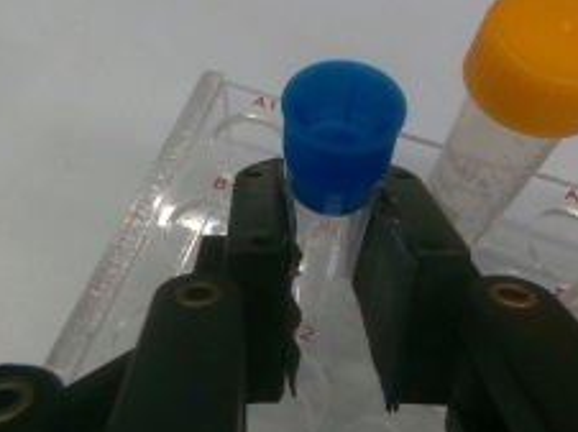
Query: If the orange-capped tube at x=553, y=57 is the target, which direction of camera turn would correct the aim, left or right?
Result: right
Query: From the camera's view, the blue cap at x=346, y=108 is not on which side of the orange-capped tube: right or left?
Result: right
